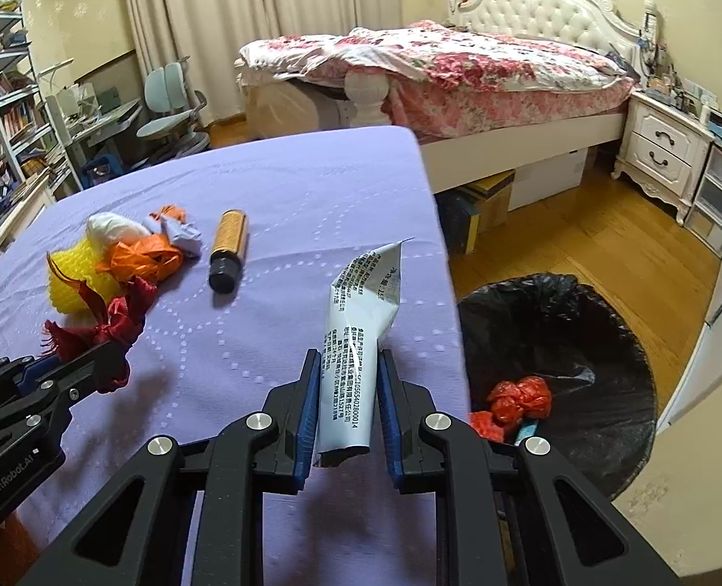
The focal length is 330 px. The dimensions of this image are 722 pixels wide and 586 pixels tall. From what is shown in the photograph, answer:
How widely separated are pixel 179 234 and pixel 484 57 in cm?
90.2

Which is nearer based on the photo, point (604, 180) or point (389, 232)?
point (389, 232)

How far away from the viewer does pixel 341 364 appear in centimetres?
10.4

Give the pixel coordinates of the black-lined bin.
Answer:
(586,309)

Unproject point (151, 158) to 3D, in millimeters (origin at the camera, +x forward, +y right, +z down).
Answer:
(2049, -1665, -1064)

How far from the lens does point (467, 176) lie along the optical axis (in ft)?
3.002

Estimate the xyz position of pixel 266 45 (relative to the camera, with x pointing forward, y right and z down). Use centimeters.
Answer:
(142.7, -53.7, -143.1)

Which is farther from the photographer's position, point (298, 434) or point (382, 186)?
point (382, 186)

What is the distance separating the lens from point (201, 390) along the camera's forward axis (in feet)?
0.508

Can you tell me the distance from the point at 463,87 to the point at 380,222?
0.651 meters

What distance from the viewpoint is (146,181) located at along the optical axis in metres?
0.383

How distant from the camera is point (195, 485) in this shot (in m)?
0.063

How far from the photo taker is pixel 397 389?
0.316ft

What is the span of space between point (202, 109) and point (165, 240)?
2856mm

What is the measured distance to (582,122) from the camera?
3.266ft

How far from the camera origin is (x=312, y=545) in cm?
10.0

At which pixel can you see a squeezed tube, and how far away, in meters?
(357, 340), 0.109 meters

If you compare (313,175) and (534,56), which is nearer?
(313,175)

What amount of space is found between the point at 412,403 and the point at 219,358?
122mm
